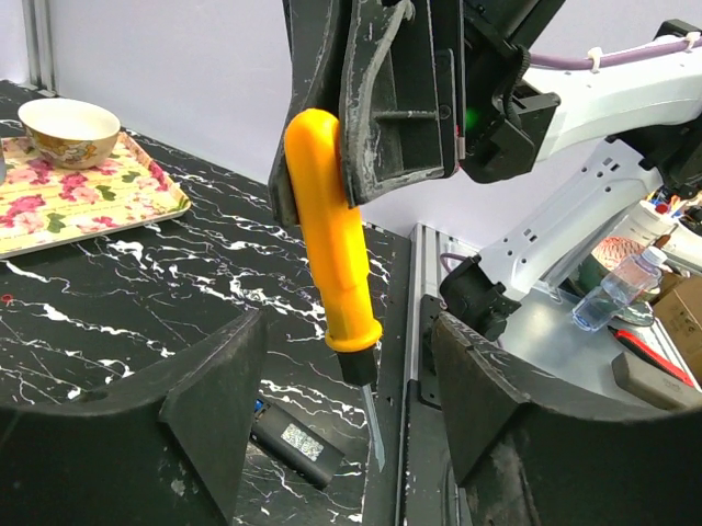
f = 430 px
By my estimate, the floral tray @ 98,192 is 577 mm from the camera.
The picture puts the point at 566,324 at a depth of 782 mm.
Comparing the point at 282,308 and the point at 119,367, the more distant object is the point at 282,308.
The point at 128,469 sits 60 mm from the camera.
